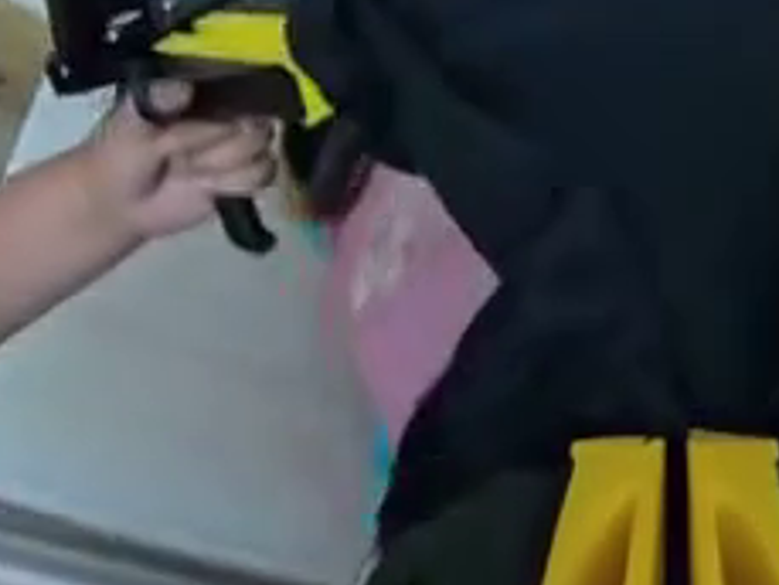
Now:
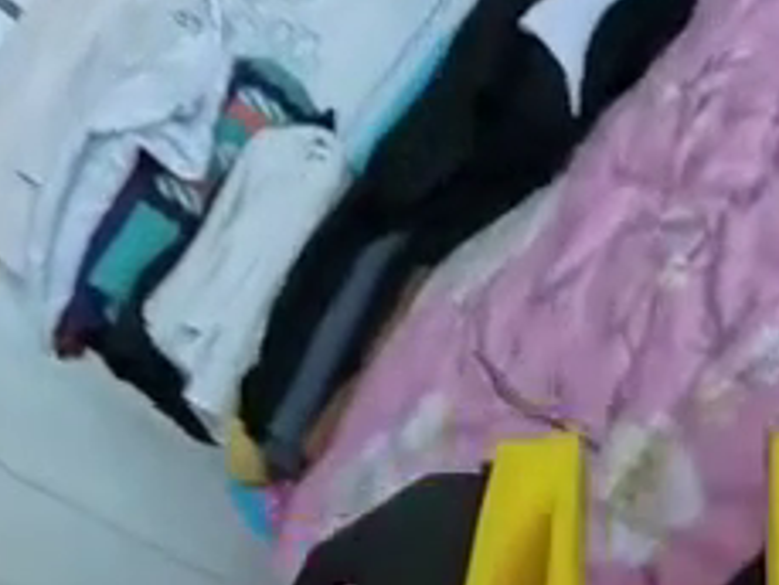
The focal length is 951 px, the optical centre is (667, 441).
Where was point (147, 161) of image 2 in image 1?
out of view
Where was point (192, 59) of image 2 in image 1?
out of view
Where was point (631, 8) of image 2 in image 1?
out of view
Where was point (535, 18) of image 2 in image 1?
out of view
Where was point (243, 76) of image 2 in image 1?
out of view
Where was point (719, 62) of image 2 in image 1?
out of view
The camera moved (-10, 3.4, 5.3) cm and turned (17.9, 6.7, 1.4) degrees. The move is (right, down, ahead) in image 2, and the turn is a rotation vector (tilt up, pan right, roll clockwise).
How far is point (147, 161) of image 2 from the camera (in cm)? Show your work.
Same point in image 1: out of view, so can't triangulate
Depth ≈ 81.7 cm
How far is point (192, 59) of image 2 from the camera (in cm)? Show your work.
Same point in image 1: out of view, so can't triangulate
Depth ≈ 86.2 cm
